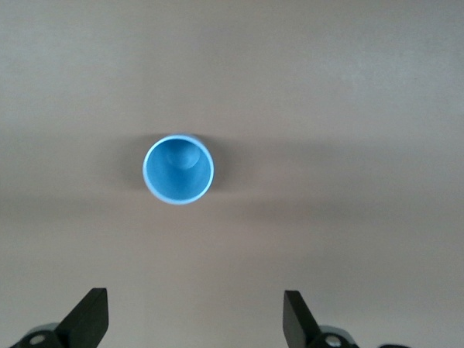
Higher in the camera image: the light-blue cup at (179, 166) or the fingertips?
The light-blue cup at (179, 166) is higher in the camera image.
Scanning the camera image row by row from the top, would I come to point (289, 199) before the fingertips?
Yes.
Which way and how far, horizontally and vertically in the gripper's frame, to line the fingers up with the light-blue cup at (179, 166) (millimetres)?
Move 43 mm left and 58 mm up.
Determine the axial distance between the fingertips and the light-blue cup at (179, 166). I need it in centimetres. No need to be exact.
Still 29 cm.
